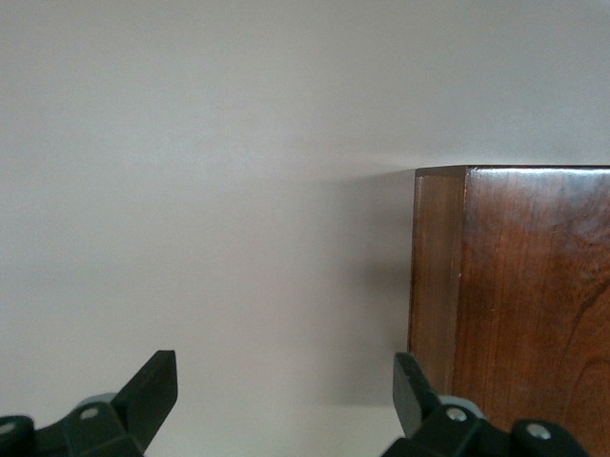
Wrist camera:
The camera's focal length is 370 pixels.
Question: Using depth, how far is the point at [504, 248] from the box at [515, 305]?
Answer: 6.3 centimeters

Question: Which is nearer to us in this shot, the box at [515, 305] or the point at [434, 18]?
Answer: the box at [515, 305]

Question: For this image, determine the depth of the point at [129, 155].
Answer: 60.2 centimeters

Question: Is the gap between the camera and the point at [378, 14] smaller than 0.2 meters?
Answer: no

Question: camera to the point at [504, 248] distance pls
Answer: 38.1 centimeters

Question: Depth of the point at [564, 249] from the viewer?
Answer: 37.8 centimeters

